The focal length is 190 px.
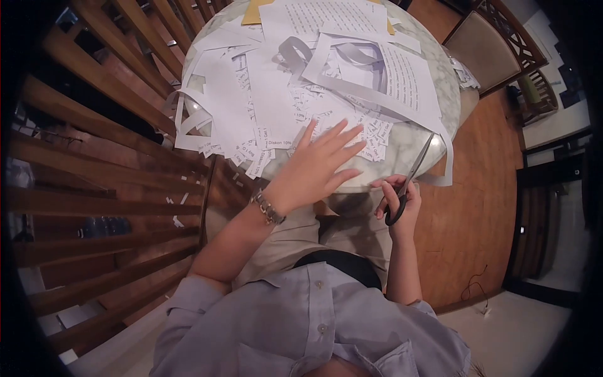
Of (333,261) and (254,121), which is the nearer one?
(254,121)

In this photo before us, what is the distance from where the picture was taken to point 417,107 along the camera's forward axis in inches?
11.39

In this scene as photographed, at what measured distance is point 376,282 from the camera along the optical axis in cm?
31.9

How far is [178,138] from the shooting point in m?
0.322

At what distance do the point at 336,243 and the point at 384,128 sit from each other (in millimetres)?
258

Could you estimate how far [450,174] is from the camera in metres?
0.337

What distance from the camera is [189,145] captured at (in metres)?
0.307

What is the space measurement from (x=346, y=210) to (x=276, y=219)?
22.4 centimetres

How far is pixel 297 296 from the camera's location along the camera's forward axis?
0.232m

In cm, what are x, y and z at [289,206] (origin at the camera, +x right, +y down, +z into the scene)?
(-1.6, 2.2, 22.2)

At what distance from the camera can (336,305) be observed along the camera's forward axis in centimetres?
21.2

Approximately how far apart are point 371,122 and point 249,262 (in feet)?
1.166

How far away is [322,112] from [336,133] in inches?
2.84

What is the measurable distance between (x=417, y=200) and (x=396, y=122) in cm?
14.4

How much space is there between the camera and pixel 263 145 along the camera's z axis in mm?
293

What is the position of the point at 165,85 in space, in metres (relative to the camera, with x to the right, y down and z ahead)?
(-0.491, -0.360, 0.488)

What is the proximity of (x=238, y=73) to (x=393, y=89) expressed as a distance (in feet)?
0.915

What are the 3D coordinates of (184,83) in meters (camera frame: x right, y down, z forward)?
(-0.247, -0.215, 0.305)

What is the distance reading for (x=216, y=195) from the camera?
3.229 ft
